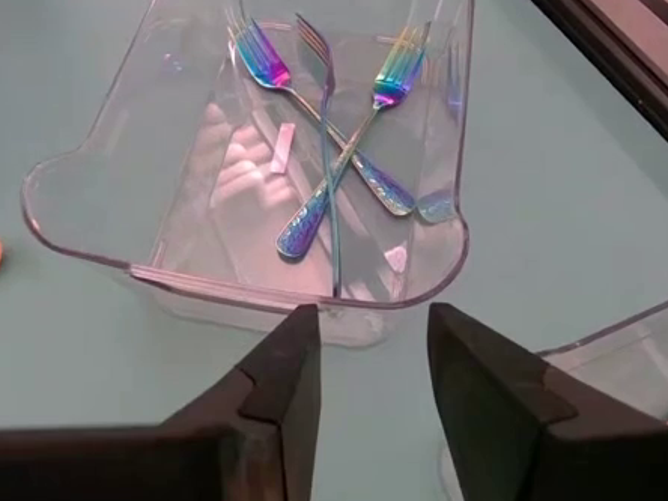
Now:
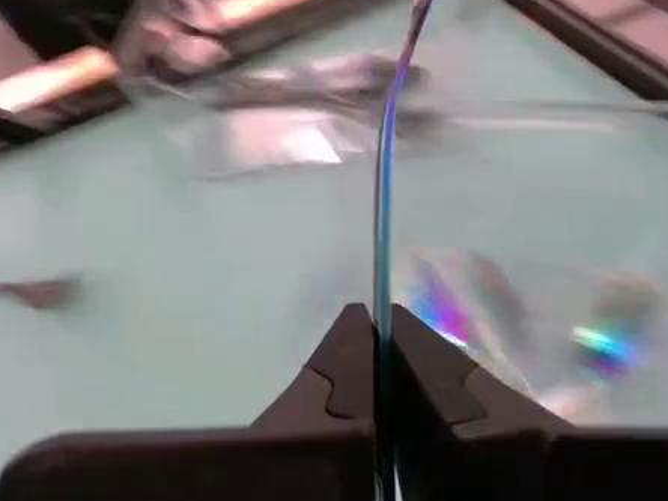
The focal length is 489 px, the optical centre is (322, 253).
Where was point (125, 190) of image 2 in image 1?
out of view
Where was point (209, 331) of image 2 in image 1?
[48, 88]
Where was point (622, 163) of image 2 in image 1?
out of view
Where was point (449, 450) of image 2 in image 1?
on the gripper
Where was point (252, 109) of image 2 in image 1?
out of view
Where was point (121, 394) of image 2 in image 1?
out of view
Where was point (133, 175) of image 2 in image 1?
out of view
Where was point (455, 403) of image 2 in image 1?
on the gripper
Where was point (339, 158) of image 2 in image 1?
out of view
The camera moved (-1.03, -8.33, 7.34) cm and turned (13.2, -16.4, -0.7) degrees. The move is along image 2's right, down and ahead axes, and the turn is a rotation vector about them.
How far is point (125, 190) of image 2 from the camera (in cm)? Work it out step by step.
Same point in image 1: out of view, so can't triangulate
Estimated depth ≈ 43.8 cm
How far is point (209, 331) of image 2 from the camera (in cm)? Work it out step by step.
Same point in image 1: (48, 88)
Lens distortion: small
Without the rotation = (48, 88) rotated by (-13.2, 16.4, 0.7) degrees = (220, 215)
Shift in y = 215 − 331 = -116 px
Pixels from centre = 215 − 253 = -38 px
Depth = (focal length × move down − pixels from centre × move ahead) ÷ shift = (489 × (-8.33) − (-38) × 7.34) ÷ (-116) = (-4073.37 − (-278.92)) ÷ (-116) = -3794.45 ÷ (-116) = 32.7 cm
